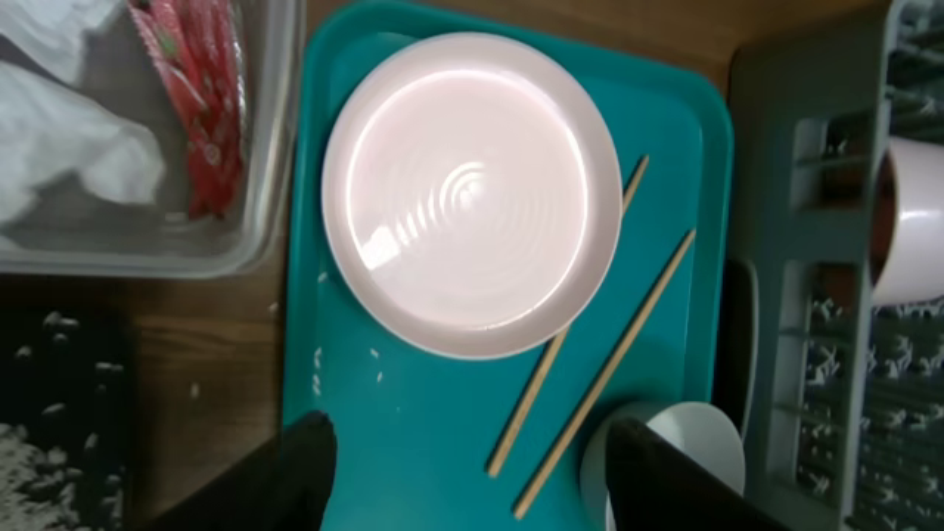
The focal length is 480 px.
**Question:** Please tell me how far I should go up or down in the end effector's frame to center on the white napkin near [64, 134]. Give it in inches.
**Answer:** up: 1.5

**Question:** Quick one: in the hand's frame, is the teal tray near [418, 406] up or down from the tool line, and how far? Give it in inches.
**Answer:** down: 5.2

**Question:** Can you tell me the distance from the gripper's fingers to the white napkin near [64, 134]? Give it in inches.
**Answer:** 7.9

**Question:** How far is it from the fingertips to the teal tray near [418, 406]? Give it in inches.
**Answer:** 8.0

